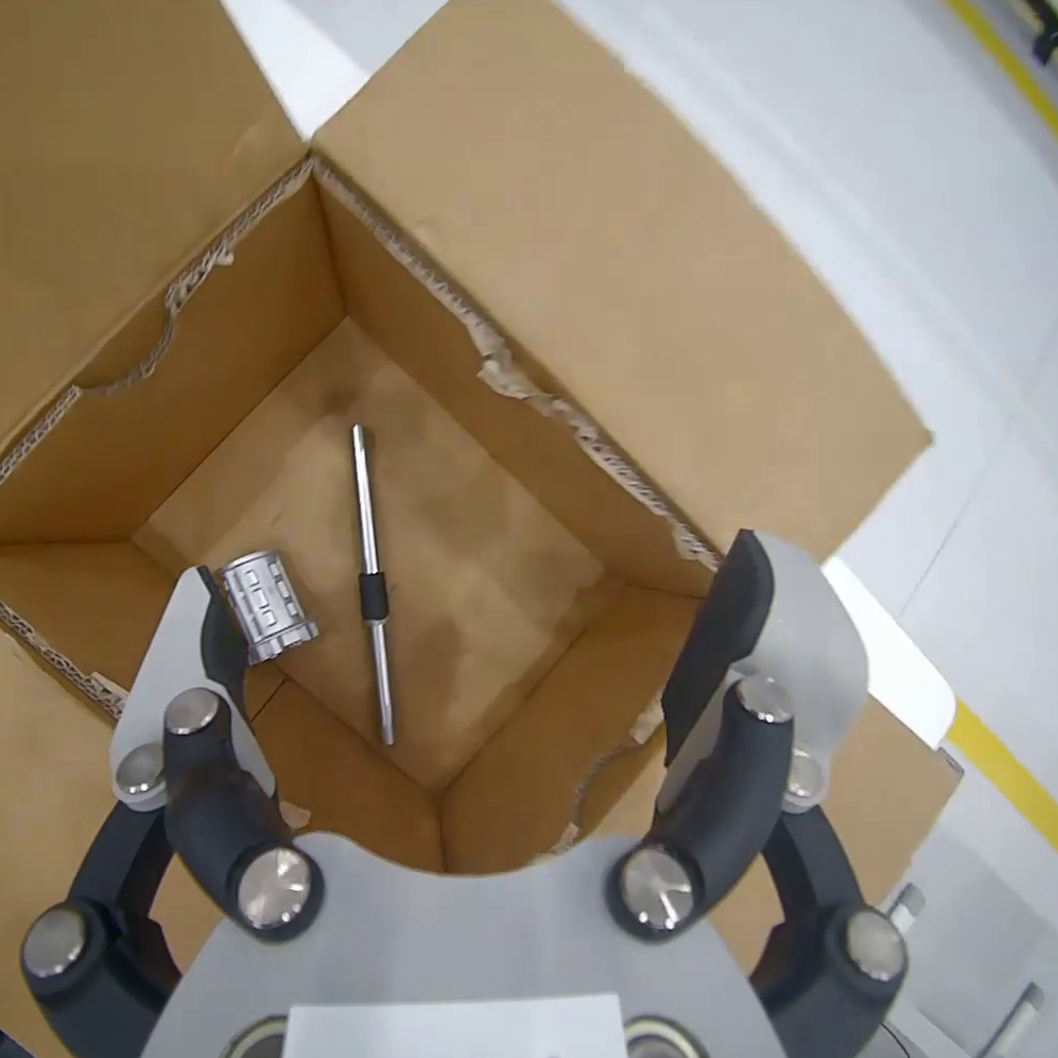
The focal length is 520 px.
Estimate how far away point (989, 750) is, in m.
1.245
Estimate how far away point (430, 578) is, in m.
0.376
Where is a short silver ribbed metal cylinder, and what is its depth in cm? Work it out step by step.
Location: (264, 607)
Opposite edges: (250, 554), (285, 650)
Size in the image = sqrt((285 - 250)^2 + (650 - 554)^2) = 102 px
Real size ≈ 6.3 cm
Distance = focal length * real size / size in the image = 520 * 6.3 / 102 = 32.1 cm
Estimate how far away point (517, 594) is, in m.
0.388
